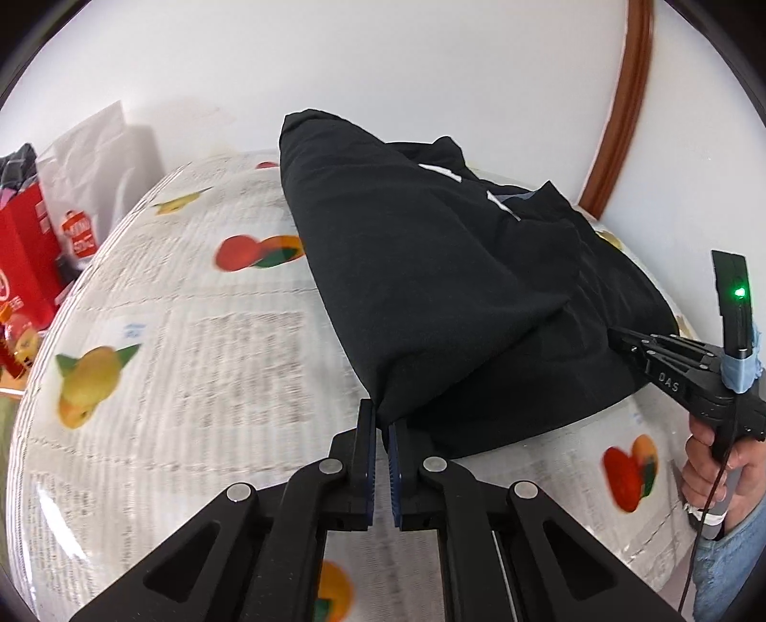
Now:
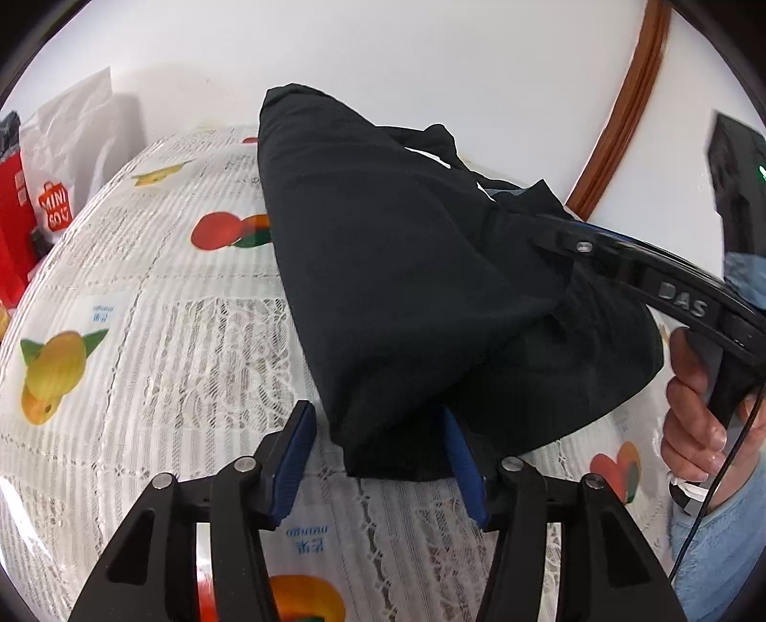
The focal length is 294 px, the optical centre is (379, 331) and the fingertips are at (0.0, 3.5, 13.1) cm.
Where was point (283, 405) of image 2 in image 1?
[303, 403]
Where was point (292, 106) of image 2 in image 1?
[311, 131]
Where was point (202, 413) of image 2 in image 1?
[229, 413]
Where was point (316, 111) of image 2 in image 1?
[334, 134]
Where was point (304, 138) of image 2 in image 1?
[326, 162]
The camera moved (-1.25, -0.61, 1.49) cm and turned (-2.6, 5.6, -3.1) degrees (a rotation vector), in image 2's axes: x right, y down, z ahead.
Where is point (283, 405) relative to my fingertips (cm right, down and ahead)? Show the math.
Match in image 1: (303, 403)
Lens distortion: small
With the camera's turn undone = (303, 403) rotated by (2.6, -5.6, 3.1) degrees = (269, 386)
Disparity in y = 386 - 405 = -19 px
Pixels from centre = 386 - 331 = 55 px
Depth = (focal length * move down - pixels from centre * move ahead) / disparity = (294 * (-0.61) - 55 * 1.49) / (-19) = (-179.34 - 81.95) / (-19) = -261.29 / (-19) = 13.8 cm
Right of the camera: about -4.8 cm
Down from the camera: about 3.7 cm
Offset = (right, down, depth) - fingertips = (-4.8, 3.7, 13.8) - (0.0, 3.5, 13.1) = (-4.8, 0.2, 0.7) cm
If I closed now, would that point be between the fingertips? maybe
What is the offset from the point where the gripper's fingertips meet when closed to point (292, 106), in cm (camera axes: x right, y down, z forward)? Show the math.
Match in image 1: (311, 131)
Lens distortion: too large to triangulate
Depth by eye: about 19.1 cm
Right of the camera: about -7.5 cm
Down from the camera: about -19.5 cm
Offset = (right, down, depth) - fingertips = (-7.5, -19.5, 19.1) - (0.0, 3.5, 13.1) = (-7.5, -23.0, 6.0) cm
If I closed now, would that point be between the fingertips? no
